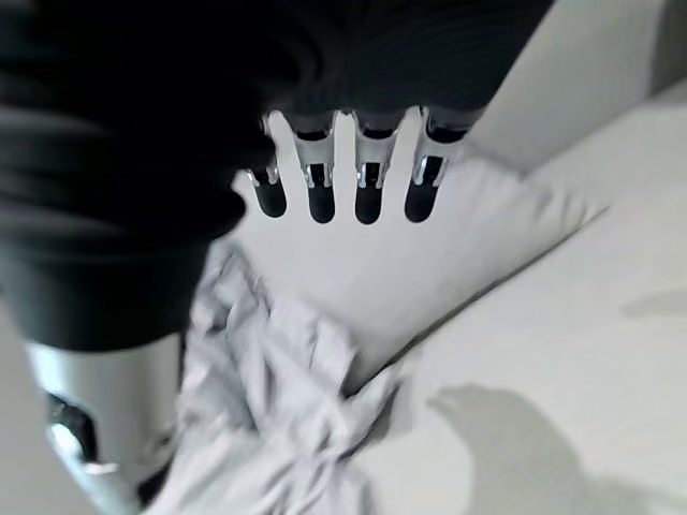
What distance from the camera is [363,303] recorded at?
434 mm

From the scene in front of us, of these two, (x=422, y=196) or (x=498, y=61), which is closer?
(x=498, y=61)

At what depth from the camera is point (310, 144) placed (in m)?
0.14

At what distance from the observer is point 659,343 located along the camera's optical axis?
0.758ft

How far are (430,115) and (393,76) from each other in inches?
1.70

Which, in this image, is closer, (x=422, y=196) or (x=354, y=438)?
(x=422, y=196)

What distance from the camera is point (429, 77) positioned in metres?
0.07

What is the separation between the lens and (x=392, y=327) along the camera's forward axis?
1.330ft

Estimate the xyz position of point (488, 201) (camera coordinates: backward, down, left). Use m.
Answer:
(-0.422, -0.091, -0.200)

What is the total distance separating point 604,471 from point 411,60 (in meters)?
0.26

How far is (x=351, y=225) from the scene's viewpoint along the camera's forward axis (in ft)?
1.61

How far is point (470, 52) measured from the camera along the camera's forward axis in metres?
0.07

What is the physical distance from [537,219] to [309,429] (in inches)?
13.63

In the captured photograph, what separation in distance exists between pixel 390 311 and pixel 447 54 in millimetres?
365

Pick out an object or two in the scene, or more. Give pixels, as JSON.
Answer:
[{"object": "garment", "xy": [280, 420]}]

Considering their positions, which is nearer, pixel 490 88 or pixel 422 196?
pixel 490 88

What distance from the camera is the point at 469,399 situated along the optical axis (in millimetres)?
296

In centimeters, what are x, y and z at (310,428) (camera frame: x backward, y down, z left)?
(-35.8, 16.3, 1.8)
